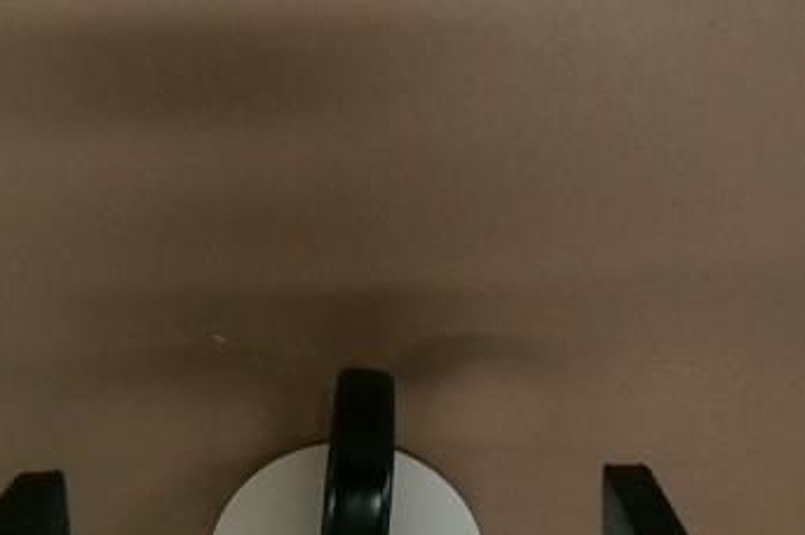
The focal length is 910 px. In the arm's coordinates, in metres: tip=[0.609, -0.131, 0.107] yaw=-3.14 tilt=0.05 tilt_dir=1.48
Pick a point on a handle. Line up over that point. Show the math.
Handle: at (360, 454)
Spot straight below the gripper: (357, 289)
Offset right in the picture ≈ 0.002 m
Offset up in the picture ≈ -0.025 m
Picture right, in the arm's axes = (cos(yaw), sin(yaw)) = (cos(-3.14), sin(-3.14)) = (-1.000, -0.002)
Picture up, in the arm's axes = (-sin(yaw), cos(yaw)) = (0.002, -1.000)
Move = offset right × picture right + offset up × picture up = 0.002 × (-1.000, -0.002) + (-0.025) × (0.002, -1.000) = (-0.002, 0.025) m
Target = tip + move = (0.609, -0.131) + (-0.002, 0.025) = (0.607, -0.106) m
Length of the move = √((-0.002)² + 0.025²) = 0.025 m
Lined up before moving (within 0.02 m)? 0.025 ≥ 0.02, so no
